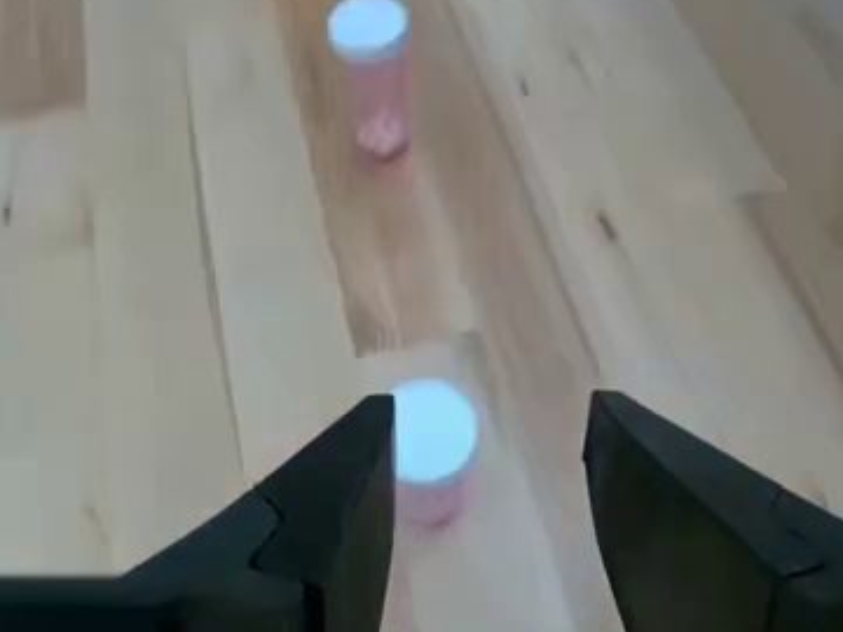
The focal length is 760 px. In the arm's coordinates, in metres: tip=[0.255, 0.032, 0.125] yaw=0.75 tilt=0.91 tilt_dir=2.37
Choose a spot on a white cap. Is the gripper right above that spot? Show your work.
White cap: at (432, 445)
Where the gripper would land: (488, 597)
Gap right in the picture ≈ -0.013 m
Gap up in the picture ≈ 0.026 m
Picture right, in the arm's axes = (cos(yaw), sin(yaw)) = (cos(0.75), sin(0.75)) = (0.732, 0.682)
Picture up, in the arm's axes = (-sin(yaw), cos(yaw)) = (-0.682, 0.732)
Move = gap right × picture right + gap up × picture up = -0.013 × (0.732, 0.682) + 0.026 × (-0.682, 0.732) = (-0.027, 0.010) m
Goal = tip + move = (0.255, 0.032) + (-0.027, 0.010) = (0.228, 0.042) m
Length of the move = √((-0.027)² + 0.010²) = 0.029 m
Lined up (within 0.02 m)? 0.029 ≥ 0.02, so no
